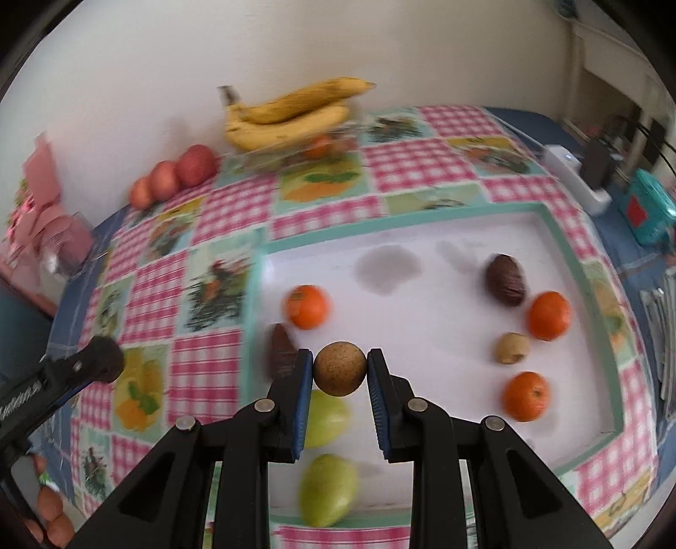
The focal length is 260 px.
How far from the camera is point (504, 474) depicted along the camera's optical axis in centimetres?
4.1

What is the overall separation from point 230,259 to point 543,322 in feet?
1.017

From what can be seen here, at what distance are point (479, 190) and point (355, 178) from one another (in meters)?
0.146

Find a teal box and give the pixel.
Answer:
(649, 211)

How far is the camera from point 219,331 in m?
0.236

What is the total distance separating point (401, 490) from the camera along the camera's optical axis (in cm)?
13.8

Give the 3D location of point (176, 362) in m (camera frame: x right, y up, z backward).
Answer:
(-0.170, -0.076, -0.230)

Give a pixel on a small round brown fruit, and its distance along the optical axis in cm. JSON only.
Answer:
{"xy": [339, 368], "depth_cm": 11.0}

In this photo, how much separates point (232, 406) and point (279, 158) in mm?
295

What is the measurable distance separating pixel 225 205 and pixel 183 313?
0.162m

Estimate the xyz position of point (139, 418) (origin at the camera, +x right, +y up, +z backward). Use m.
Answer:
(-0.225, -0.146, -0.204)

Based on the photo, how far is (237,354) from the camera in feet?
0.719

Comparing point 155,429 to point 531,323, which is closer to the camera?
point 531,323

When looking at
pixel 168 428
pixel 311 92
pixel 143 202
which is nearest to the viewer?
pixel 168 428

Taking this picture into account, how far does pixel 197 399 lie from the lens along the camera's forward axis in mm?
205

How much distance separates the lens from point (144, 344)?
25.1 cm

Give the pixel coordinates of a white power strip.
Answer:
(576,180)

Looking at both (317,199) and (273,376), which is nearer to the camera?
(273,376)

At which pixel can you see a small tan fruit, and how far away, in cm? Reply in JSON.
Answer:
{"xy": [512, 349], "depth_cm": 14.9}

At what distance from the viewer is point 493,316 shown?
18.2 cm

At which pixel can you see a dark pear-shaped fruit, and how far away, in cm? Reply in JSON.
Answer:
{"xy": [281, 351], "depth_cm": 18.3}

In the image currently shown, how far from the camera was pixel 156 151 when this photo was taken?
0.395m

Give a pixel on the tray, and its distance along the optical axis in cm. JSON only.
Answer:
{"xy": [423, 330], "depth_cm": 19.2}
